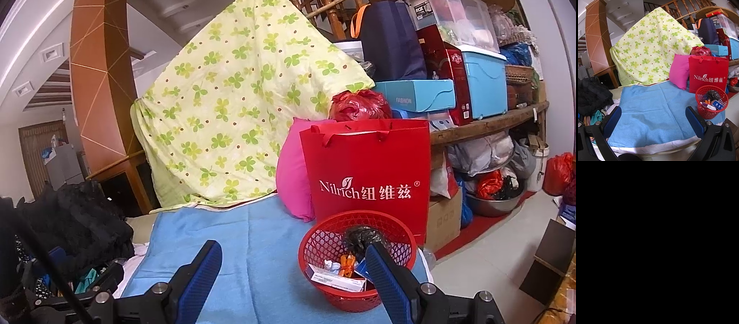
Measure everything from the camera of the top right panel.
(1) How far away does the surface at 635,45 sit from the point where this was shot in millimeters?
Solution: roughly 1205 millimetres
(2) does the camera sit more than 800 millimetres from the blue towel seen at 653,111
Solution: no
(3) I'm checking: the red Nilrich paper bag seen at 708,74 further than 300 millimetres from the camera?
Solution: yes
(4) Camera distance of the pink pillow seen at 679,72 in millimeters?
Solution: roughly 800 millimetres
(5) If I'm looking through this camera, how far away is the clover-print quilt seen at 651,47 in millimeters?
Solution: roughly 1242 millimetres
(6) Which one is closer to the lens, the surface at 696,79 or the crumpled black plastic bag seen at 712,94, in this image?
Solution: the crumpled black plastic bag seen at 712,94
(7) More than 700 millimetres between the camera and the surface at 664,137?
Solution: no
